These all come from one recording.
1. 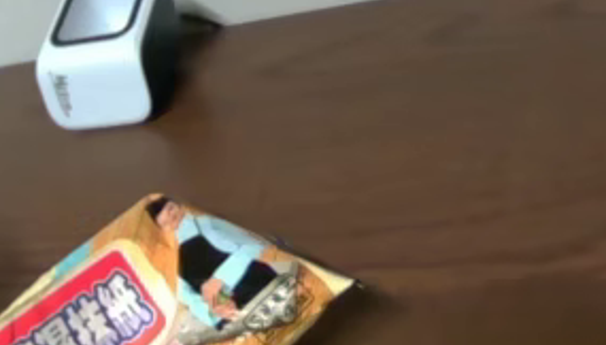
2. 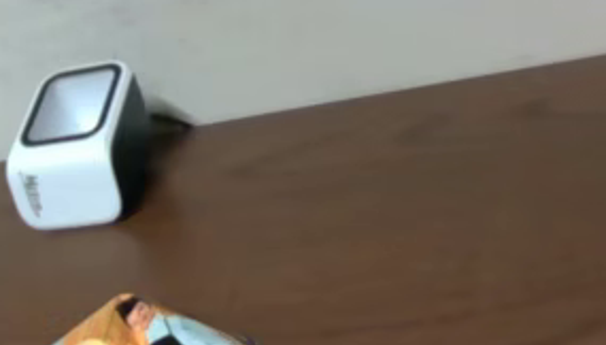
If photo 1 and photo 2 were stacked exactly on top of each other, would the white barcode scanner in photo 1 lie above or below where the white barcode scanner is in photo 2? Above.
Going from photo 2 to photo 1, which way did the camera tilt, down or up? Down.
